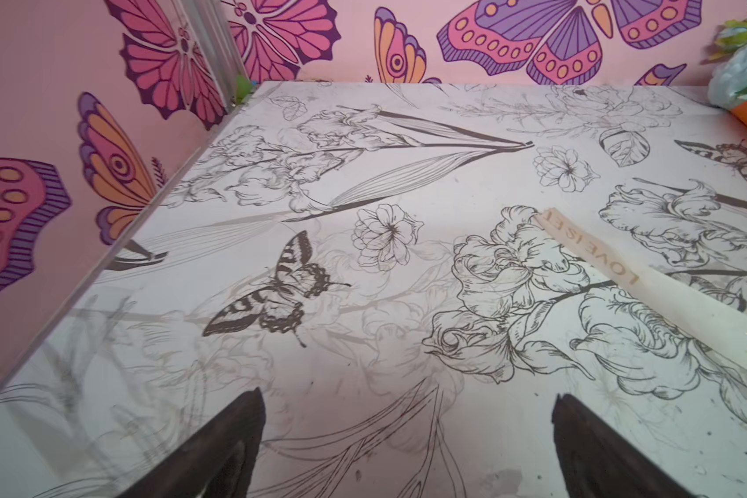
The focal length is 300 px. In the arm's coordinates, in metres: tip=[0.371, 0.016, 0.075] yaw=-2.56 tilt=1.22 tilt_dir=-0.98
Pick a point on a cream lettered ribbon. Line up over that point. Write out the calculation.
Cream lettered ribbon: at (728, 331)
Spot straight below the gripper: (406, 455)
Gap right in the image ~ 0.181 m
Gap up in the image ~ 0.050 m
Image right, in the arm's axes = (cos(yaw), sin(yaw)) = (cos(-2.56), sin(-2.56)) = (-0.836, -0.549)
Image up, in the arm's axes = (-sin(yaw), cos(yaw)) = (0.549, -0.836)
Move = gap right * image right + gap up * image up = 0.181 * (-0.836, -0.549) + 0.050 * (0.549, -0.836) = (-0.124, -0.141) m
New position = tip + move = (0.371, 0.016) + (-0.124, -0.141) = (0.247, -0.125) m
Distance to move = sqrt((-0.124)**2 + (-0.141)**2) = 0.188 m
Lined up already (within 0.02 m)? 0.188 >= 0.02, so no
